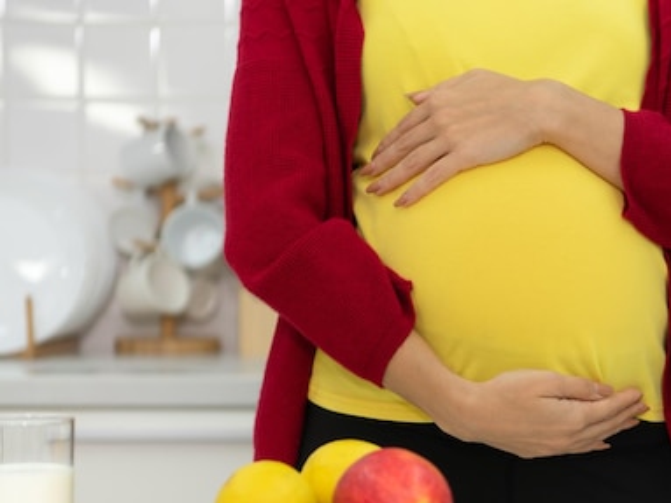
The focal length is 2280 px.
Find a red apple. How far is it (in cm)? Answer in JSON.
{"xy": [391, 495], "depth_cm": 147.5}
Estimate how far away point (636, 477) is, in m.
2.095
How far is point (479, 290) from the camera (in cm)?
202.8
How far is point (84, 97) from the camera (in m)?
3.433
